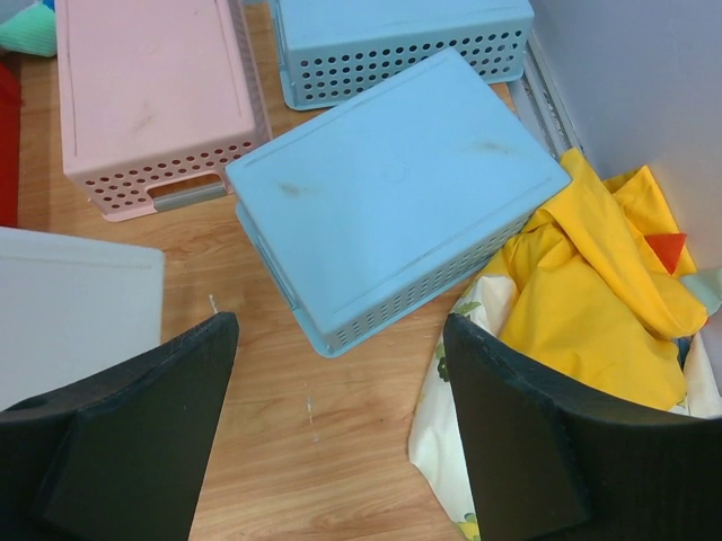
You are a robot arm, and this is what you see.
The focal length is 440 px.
### Distance of the spot at pixel (516,222) relative to the spot at pixel (212,237) in centimeters? Leave out the unit.
31.7

### Between the spot at pixel (82,212) and the spot at pixel (61,174), what's the distance in centimeters? Leave out the unit.
6.3

### The spot at pixel (516,222) or the spot at pixel (82,212): which one is nearer the camera?
spot at pixel (516,222)

### Which is further into the scene, the spot at pixel (353,443) or the spot at pixel (61,174)?
spot at pixel (61,174)

### Does the camera see the spot at pixel (212,237) from a shorter distance than the spot at pixel (718,214)?
no

